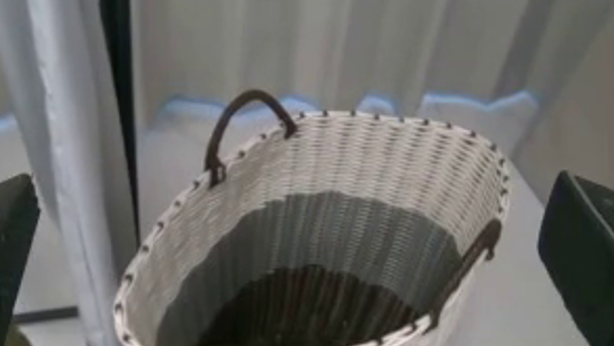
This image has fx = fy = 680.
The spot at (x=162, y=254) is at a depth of 28.9 inches.
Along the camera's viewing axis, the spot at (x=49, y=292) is 46.2 inches out.
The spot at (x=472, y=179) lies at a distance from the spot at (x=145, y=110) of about 32.2 inches.
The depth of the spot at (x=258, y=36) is 58.3 inches.
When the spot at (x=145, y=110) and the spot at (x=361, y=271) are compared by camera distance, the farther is the spot at (x=145, y=110).
